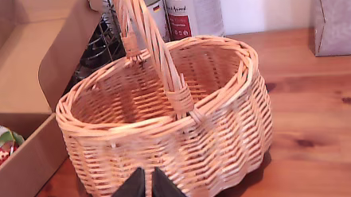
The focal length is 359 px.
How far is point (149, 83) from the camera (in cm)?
46.1
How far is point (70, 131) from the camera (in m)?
0.324
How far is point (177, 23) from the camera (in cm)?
65.0
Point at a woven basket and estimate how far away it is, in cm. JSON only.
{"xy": [161, 125], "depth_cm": 29.7}
